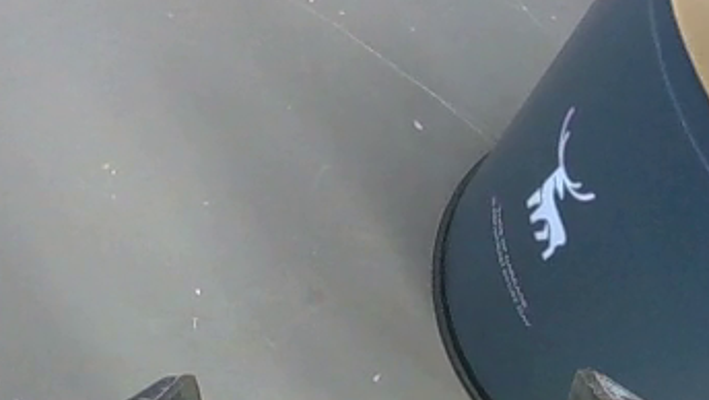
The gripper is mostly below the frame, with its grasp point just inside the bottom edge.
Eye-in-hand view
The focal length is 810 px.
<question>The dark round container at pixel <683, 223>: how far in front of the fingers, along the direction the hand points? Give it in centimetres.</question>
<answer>9.5cm.</answer>
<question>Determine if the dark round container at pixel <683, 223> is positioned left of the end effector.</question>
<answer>No.</answer>
